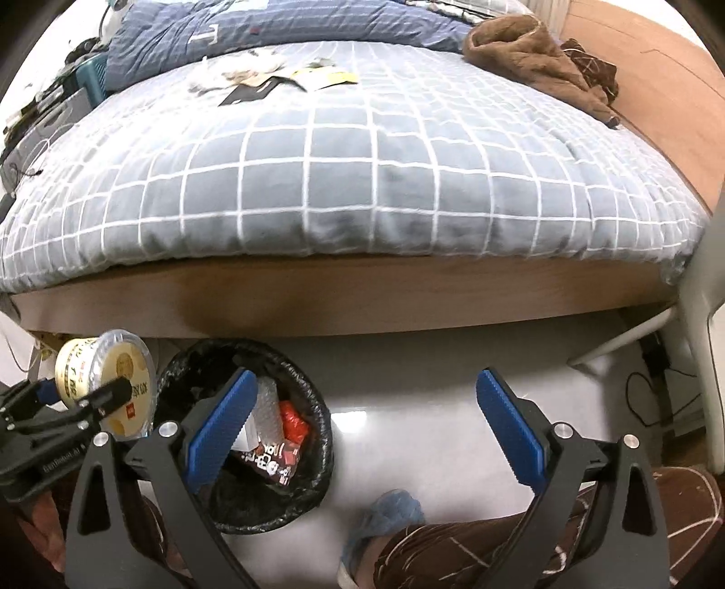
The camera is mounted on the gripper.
I'd like the distance from the camera to the surface at (201, 276). Tell me briefly.
Maybe 24.4 cm.

Taking the surface at (255, 215) as the reference, how far behind it is the surface at (558, 325) in depth? Tell me briefly.
52.2 cm, approximately.

Checking: how far is the surface at (494, 306) from my camera right now? Tell me briefly.
Depth: 36.1 cm.

Which is the closer of the two, the surface at (488, 497) or the surface at (553, 378)? Tell me briefly.
That's the surface at (488, 497).

